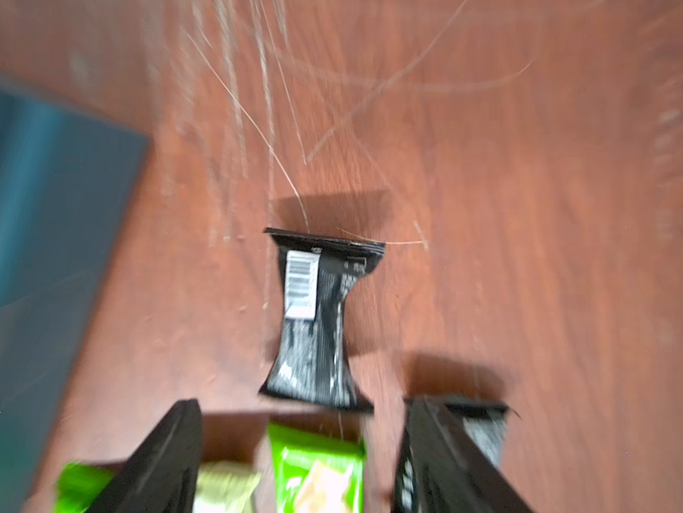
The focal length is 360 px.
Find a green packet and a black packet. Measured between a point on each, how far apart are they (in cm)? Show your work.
Green packet: pixel (316, 462), depth ≈ 17.2 cm
Black packet: pixel (323, 264), depth ≈ 16.2 cm
Gap in the image plane ≈ 8.9 cm
Depth gap = 17.2 - 16.2 = 1.0 cm
Distance = sqrt(gap in the image plane^2 + depth gap^2) = sqrt(8.9^2 + 1.0^2) = 9.0 cm
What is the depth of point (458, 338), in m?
0.186
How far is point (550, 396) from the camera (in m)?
0.184
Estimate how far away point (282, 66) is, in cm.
18.6
